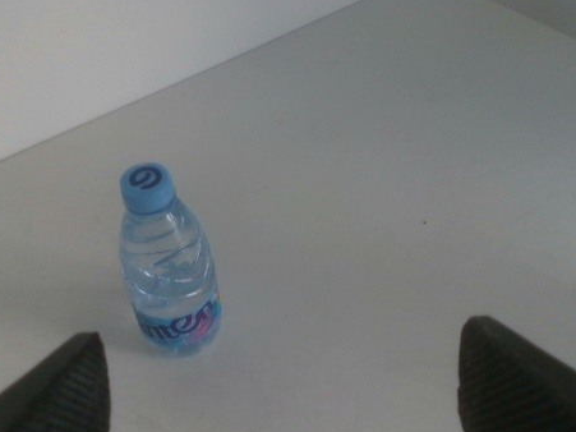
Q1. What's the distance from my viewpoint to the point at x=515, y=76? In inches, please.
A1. 26.4

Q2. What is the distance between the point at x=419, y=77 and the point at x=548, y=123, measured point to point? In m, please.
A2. 0.149

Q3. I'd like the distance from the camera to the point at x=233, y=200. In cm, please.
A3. 55.4

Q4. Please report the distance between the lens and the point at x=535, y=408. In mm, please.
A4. 90

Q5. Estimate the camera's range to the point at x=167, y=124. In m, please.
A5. 0.634

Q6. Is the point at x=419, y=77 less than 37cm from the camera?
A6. No

